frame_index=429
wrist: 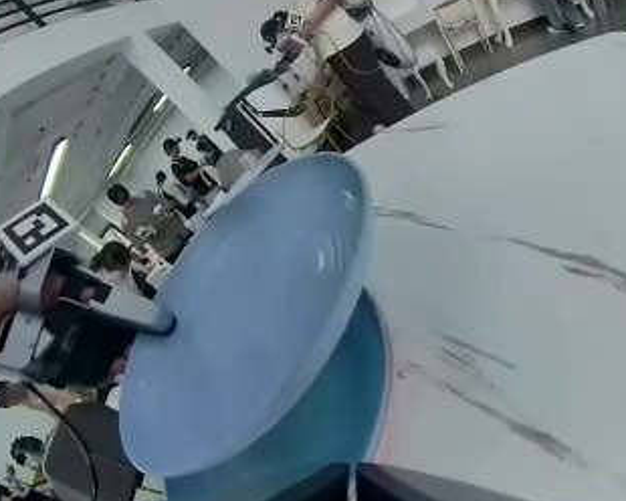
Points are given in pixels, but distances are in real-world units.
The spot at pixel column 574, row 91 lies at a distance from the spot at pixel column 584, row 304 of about 31 cm.
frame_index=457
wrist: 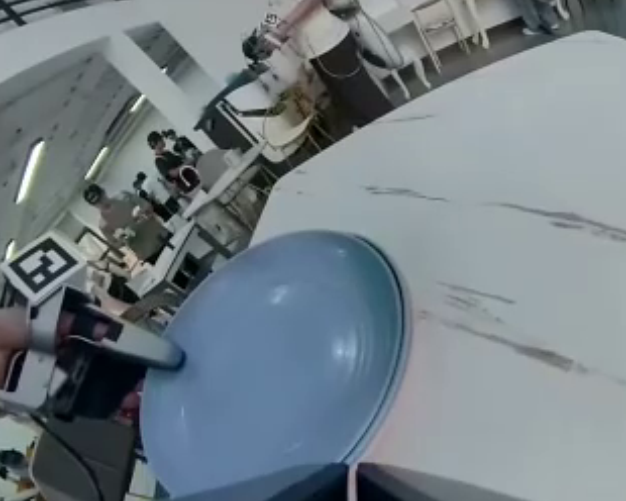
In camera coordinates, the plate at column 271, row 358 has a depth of 25 cm.
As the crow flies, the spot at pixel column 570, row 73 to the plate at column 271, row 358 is 52 cm.
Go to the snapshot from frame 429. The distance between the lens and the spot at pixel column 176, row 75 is 323 cm.
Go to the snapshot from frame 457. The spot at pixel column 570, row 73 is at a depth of 32 cm.
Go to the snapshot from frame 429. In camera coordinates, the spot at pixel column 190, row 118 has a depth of 337 cm.
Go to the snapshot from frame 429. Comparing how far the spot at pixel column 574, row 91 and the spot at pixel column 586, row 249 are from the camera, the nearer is the spot at pixel column 586, row 249.
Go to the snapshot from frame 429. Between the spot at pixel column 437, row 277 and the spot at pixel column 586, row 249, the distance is 12 cm.
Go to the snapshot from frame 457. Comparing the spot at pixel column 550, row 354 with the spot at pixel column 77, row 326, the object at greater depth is the spot at pixel column 77, row 326.
